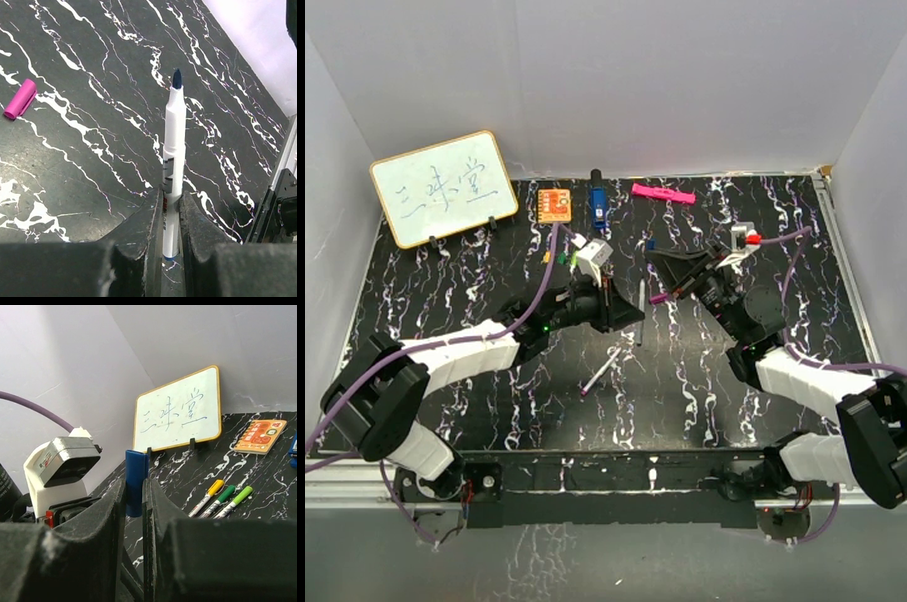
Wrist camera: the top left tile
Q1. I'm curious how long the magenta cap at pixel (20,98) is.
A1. 4.3 cm

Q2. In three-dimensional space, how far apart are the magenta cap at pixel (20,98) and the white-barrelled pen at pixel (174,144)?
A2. 20.4 cm

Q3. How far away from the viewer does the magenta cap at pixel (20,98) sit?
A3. 25.0 cm

